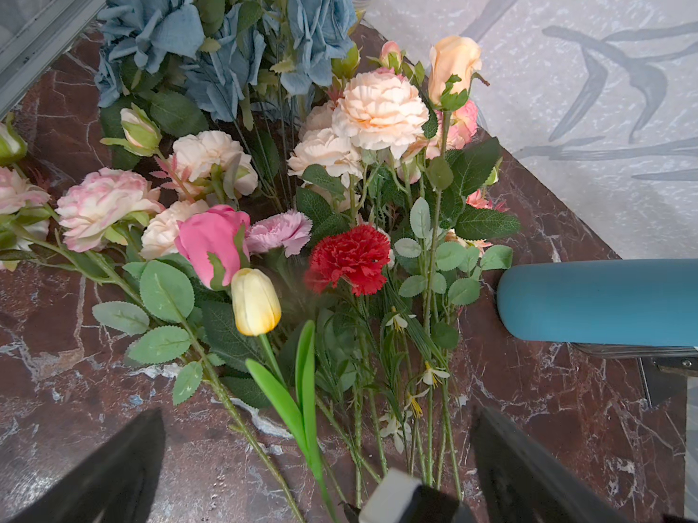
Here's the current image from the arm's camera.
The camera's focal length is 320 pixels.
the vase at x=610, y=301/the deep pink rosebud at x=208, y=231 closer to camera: deep pink rosebud
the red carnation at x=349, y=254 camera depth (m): 0.248
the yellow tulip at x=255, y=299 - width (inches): 1.2
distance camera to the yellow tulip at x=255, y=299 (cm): 21.0
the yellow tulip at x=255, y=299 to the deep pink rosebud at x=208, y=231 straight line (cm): 6.1
